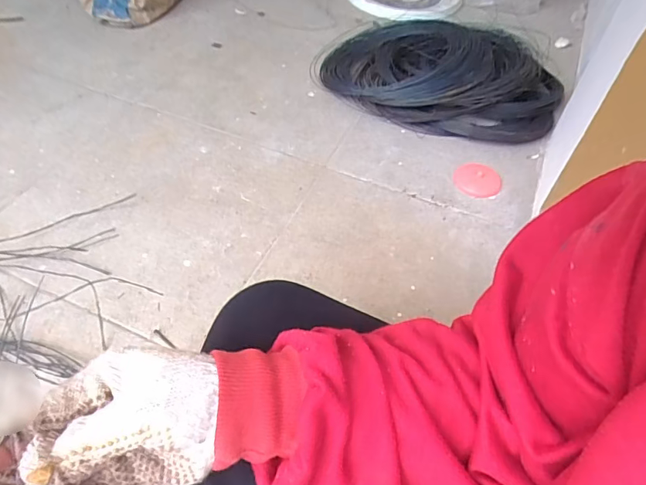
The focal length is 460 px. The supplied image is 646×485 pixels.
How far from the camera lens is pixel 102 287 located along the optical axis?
0.602 meters

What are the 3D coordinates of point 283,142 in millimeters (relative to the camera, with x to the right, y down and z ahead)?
(-69, -174, 799)

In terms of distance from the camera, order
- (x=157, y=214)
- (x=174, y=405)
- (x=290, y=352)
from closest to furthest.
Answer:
(x=174, y=405)
(x=290, y=352)
(x=157, y=214)

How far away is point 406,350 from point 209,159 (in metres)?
0.561

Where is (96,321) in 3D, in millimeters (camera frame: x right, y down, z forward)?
(-283, 99, 576)

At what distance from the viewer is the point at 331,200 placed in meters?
0.724

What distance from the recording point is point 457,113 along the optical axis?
0.815 meters

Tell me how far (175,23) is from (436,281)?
80.4 centimetres

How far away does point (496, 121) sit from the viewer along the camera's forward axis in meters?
0.840

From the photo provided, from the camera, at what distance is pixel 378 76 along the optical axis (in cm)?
91.0

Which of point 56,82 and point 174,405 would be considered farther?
point 56,82

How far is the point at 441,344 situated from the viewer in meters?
0.317

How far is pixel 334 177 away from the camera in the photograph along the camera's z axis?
0.757m

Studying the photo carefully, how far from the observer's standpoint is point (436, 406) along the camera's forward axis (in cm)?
28.8

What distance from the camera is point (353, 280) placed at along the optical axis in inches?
25.11

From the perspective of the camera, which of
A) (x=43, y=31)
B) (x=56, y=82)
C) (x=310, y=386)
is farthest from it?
(x=43, y=31)

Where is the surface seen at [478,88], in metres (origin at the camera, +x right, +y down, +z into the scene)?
(0.281, -0.278, 0.828)

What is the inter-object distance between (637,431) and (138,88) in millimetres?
911

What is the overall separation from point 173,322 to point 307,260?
198 millimetres

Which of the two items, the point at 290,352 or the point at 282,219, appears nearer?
the point at 290,352

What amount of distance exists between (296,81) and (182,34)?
285 mm

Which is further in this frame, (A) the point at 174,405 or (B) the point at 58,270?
(B) the point at 58,270

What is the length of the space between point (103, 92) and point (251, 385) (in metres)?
0.795
